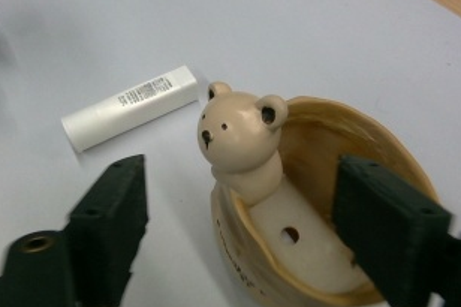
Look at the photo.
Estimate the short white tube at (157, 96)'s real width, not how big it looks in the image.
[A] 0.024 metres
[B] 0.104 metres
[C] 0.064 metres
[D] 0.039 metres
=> [A] 0.024 metres
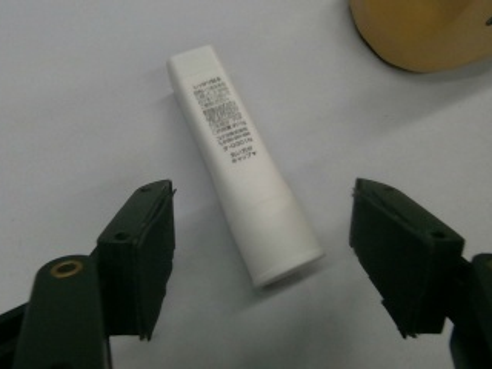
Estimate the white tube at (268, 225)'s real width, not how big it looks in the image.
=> 0.020 metres.
